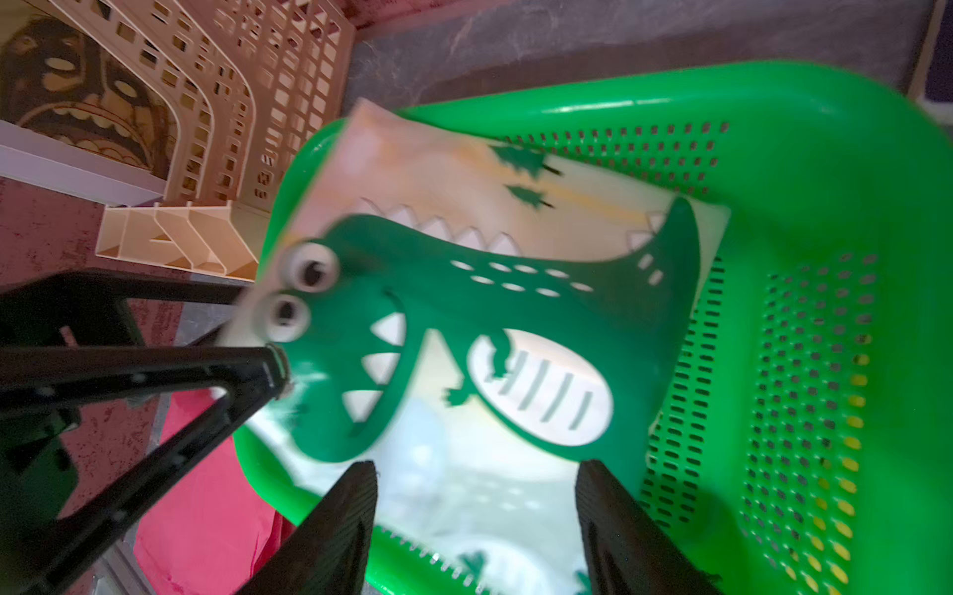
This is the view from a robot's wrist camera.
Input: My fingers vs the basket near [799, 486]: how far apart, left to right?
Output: Right: 14.1 centimeters
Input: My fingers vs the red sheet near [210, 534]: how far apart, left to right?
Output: Left: 27.3 centimeters
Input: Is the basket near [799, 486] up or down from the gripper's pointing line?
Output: Down
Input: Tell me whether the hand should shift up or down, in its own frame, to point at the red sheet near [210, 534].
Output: Down
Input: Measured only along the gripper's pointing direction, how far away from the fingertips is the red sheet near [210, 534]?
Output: 14.1 centimeters
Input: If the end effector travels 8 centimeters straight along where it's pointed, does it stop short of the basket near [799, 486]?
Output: No
